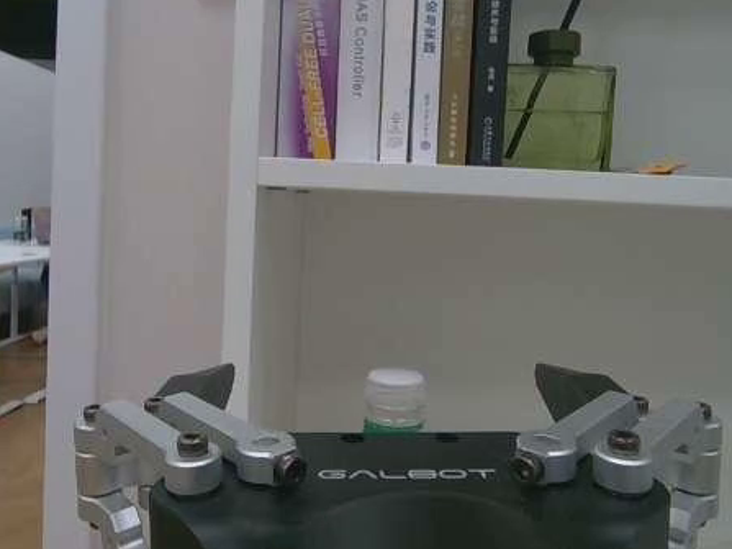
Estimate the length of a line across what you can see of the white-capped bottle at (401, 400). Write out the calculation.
True span: about 4.1 cm
Edge pixels: (366, 400), (426, 400)
Apparent span = 426 - 366 = 60 px
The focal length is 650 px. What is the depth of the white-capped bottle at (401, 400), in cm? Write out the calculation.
Distance = focal length * true span / apparent span = 650 * 4.1 / 60 = 44.4 cm
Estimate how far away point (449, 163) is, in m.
0.447
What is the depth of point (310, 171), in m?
0.409
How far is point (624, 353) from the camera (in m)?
0.633
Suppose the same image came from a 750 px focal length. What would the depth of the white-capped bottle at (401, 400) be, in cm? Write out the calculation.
Distance = focal length * true span / apparent span = 750 * 4.1 / 60 = 51.2 cm
